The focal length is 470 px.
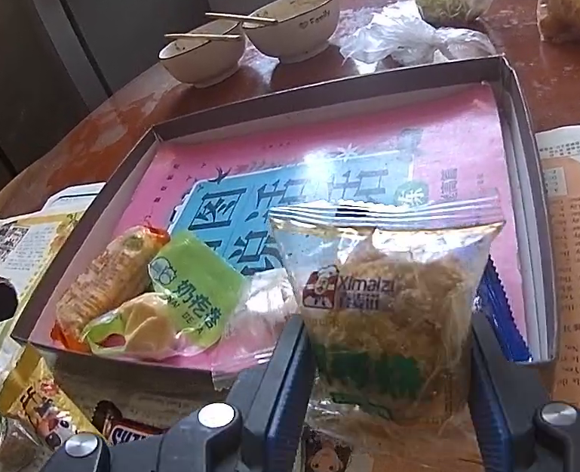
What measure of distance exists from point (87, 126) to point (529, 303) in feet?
2.15

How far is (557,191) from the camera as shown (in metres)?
0.22

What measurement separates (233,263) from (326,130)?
12.8 centimetres

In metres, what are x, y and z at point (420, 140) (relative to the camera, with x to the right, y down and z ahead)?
(0.082, -0.061, 0.282)

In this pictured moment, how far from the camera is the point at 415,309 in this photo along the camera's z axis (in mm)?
93

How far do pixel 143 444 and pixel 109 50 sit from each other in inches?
43.16

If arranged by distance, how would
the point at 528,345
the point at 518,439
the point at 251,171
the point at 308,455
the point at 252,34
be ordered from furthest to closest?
the point at 252,34
the point at 251,171
the point at 308,455
the point at 528,345
the point at 518,439

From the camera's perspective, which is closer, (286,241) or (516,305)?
(286,241)

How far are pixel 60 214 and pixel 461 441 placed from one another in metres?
0.45

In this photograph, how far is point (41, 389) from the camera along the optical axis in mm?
184

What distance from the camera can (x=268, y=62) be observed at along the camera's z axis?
53.5cm

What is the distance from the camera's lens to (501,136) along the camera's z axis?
24.8 cm

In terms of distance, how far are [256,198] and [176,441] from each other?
0.24 m

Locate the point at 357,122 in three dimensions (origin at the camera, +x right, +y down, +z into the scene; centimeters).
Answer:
(4.7, -8.2, 32.5)

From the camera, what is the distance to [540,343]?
0.15 m

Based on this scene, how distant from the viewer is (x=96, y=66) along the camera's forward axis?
95.2 centimetres

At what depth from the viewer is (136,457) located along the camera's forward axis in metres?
0.08

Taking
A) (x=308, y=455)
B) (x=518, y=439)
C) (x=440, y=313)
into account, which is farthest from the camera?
(x=308, y=455)

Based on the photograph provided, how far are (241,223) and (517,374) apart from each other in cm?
22.6

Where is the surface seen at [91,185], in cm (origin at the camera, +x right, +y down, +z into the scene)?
(-21.8, -5.0, 46.9)

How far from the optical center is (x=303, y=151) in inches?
12.81

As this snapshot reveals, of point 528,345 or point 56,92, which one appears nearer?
point 528,345
